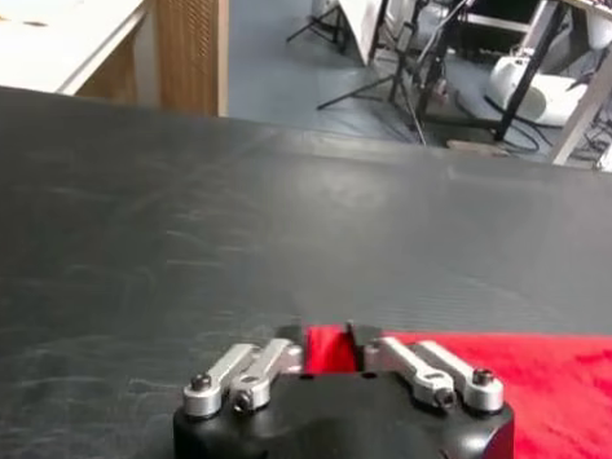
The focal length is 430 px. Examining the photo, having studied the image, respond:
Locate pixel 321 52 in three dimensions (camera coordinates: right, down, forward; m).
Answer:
(0.106, -1.197, 2.877)

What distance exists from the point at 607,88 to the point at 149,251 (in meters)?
1.677

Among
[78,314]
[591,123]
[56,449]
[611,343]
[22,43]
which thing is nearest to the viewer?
[56,449]

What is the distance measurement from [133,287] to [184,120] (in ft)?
0.603

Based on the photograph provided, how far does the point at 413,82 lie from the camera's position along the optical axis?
81.37 inches

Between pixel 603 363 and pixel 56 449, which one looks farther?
pixel 603 363

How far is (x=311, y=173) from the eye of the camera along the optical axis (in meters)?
0.335

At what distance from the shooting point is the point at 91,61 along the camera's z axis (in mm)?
505

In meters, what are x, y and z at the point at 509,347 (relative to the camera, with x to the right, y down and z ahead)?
(0.119, 0.069, 0.244)

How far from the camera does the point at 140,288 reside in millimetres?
229

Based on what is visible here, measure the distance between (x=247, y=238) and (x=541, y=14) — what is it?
12.675 ft

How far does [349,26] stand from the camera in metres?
2.973

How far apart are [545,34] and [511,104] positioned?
336 mm

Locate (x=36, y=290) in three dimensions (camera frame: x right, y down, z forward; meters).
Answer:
(-0.137, 0.031, 0.217)

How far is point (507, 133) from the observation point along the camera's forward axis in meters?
2.335

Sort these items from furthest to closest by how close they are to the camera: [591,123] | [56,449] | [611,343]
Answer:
[591,123] → [611,343] → [56,449]

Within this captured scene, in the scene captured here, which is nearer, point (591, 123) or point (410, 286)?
point (410, 286)

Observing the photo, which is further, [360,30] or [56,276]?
[360,30]

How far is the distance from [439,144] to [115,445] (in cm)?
212.1

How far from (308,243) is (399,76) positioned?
200.8cm

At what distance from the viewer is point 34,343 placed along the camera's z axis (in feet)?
0.643

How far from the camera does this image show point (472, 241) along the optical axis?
1.008ft

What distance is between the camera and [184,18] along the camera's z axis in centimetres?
78.6
